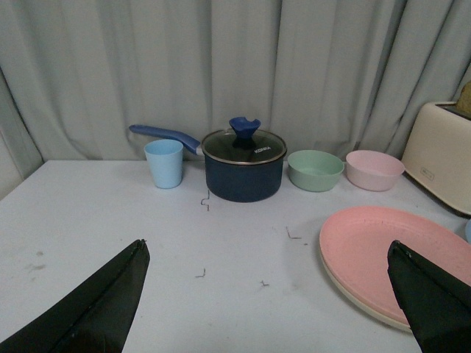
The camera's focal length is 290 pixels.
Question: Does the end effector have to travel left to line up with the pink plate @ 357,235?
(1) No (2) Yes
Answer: 1

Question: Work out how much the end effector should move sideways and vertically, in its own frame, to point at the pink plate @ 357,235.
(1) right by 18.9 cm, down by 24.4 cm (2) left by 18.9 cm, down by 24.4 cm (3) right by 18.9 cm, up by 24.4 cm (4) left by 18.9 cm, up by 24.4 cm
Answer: 1

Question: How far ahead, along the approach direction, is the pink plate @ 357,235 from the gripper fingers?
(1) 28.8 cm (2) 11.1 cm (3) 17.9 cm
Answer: 1

